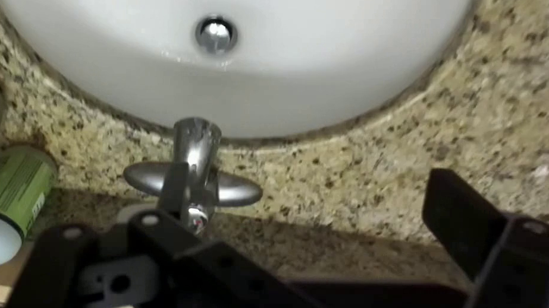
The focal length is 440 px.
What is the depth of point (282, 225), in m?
0.529
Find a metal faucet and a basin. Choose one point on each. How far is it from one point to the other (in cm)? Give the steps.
Metal faucet: at (208, 188), depth ≈ 44.9 cm
Basin: at (253, 22), depth ≈ 38.7 cm
Difference in the image plane ≈ 16.2 cm
Depth difference = 44.9 − 38.7 = 6.2 cm
Total distance = √(difference in the image plane² + depth difference²) = √(16.2² + 6.2²) = 17.3 cm
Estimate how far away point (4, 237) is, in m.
0.413
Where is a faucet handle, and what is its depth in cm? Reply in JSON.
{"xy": [240, 192], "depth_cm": 49.4}
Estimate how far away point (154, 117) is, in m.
0.472
